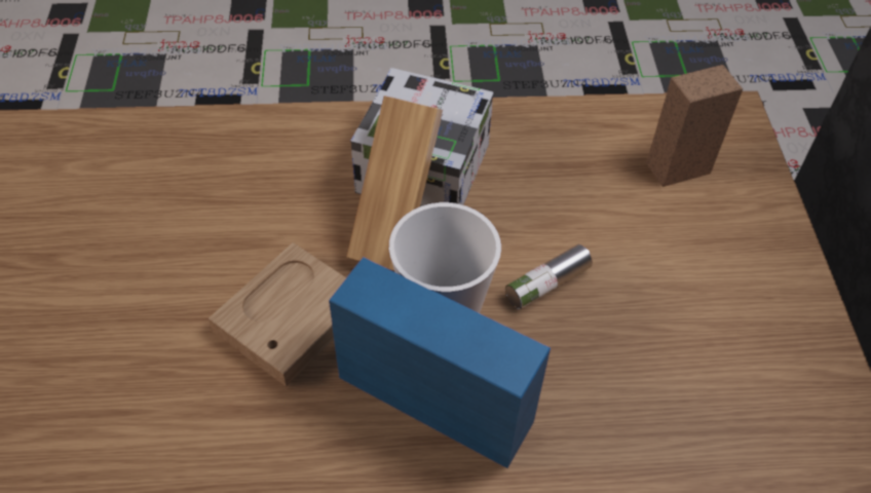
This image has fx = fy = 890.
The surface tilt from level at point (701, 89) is 0 degrees.
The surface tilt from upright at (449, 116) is 90 degrees.
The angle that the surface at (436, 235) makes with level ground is 82 degrees.
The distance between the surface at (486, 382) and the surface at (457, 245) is 150 mm.
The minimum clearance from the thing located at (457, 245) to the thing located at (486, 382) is 8 mm.
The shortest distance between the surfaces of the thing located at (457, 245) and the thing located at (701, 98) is 190 mm.
